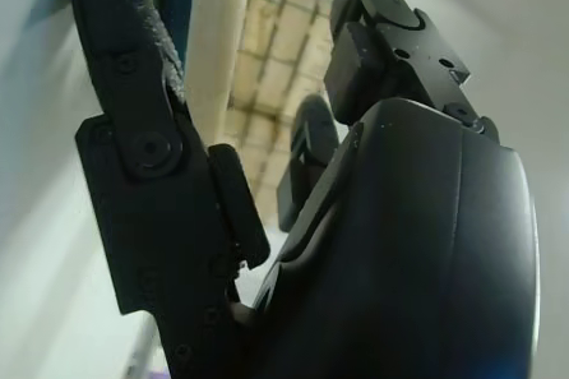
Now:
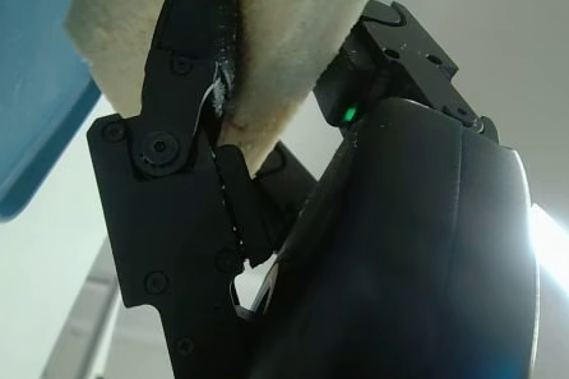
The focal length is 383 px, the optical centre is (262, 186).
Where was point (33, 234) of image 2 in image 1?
hidden
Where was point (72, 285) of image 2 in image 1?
hidden
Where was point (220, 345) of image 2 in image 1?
on the gripper
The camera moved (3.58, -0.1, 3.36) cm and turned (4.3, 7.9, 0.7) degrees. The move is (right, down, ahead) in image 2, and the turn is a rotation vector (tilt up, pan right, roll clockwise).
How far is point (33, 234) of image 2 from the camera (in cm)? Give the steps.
In image 1: hidden, so can't triangulate
Depth ≈ 28.3 cm
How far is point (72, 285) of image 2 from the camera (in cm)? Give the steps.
In image 1: hidden, so can't triangulate
Depth ≈ 48.8 cm
